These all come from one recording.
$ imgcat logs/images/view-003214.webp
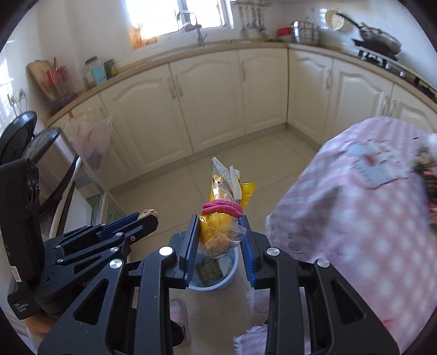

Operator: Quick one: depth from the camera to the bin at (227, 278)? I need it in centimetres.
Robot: Around 46.1 cm.
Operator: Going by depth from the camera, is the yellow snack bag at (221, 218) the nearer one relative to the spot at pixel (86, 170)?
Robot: Yep.
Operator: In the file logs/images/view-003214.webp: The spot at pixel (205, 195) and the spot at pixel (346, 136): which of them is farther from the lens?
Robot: The spot at pixel (205, 195).
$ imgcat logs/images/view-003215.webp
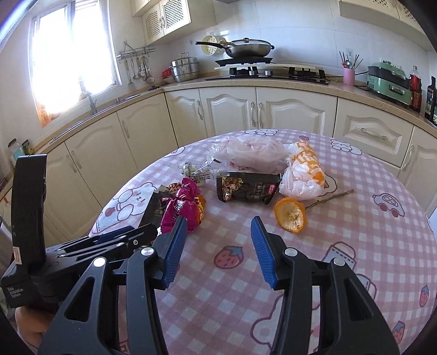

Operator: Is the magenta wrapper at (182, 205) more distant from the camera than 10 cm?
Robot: Yep.
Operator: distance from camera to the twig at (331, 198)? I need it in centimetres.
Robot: Around 19.2 cm.
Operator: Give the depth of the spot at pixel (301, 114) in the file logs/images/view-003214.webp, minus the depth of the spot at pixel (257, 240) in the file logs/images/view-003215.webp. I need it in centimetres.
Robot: 105.2 cm.
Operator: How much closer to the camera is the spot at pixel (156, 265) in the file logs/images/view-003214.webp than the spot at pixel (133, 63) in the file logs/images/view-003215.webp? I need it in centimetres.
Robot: 126.4 cm.
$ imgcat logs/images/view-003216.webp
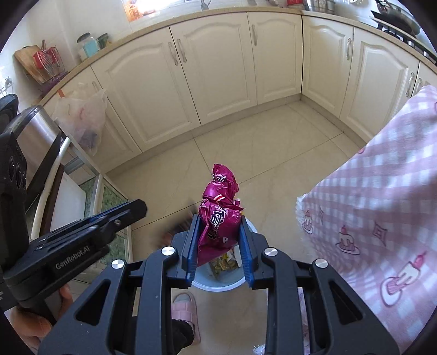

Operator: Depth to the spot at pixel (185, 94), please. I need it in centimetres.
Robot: Around 86.8 cm.
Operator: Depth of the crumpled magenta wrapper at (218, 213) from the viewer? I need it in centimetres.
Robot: Around 10.9 cm.
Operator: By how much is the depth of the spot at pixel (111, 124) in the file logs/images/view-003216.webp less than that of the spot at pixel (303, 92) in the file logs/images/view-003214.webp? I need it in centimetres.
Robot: 22.0 cm.
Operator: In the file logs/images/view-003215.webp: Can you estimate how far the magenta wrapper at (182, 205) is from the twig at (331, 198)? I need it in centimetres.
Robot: Around 19.5 cm.
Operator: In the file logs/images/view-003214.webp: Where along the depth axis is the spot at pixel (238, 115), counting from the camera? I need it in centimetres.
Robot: Around 115.8 cm.
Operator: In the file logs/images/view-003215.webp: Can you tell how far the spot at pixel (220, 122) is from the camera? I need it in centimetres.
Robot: Around 104.4 cm.
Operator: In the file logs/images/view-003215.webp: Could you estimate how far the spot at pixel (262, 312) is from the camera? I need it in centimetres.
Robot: Around 10.7 cm.
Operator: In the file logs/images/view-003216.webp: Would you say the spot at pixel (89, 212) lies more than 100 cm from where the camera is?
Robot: Nope.
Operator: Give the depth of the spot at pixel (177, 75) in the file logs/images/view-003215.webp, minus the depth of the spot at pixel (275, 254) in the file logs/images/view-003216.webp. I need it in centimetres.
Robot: 129.6 cm.
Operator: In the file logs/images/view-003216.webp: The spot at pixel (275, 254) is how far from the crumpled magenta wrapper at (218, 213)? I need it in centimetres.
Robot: Around 4.7 cm.
